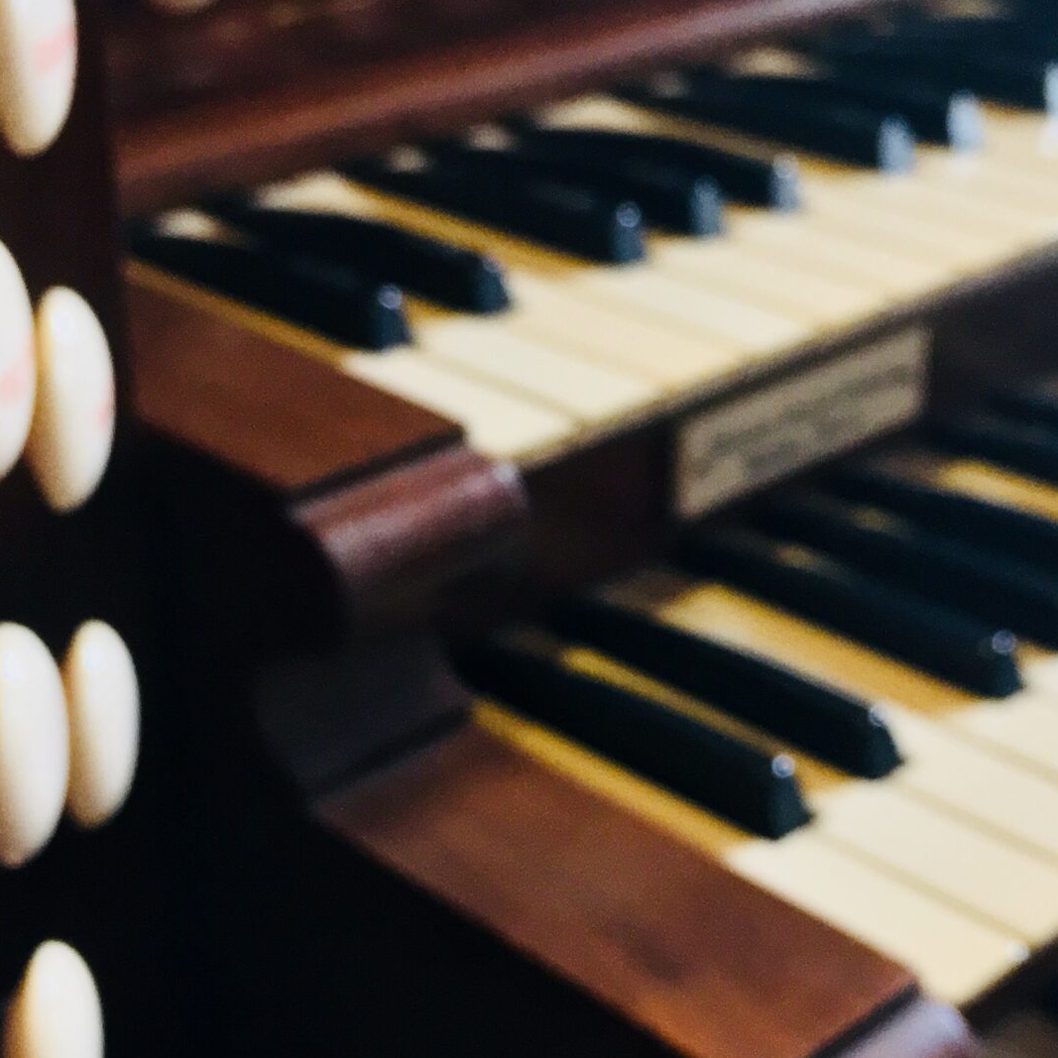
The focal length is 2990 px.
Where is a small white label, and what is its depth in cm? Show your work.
Location: (798, 421)
Edges: (671, 490), (928, 355)
Size in pixels = √((928 - 671)² + (490 - 355)²) = 290 px
Actual size ≈ 4.6 cm
Distance from the camera = focal length · actual size / size in pixels = 2990 · 4.6 / 290 = 47.4 cm
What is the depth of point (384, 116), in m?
0.508
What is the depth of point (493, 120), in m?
0.528
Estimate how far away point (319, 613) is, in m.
0.403
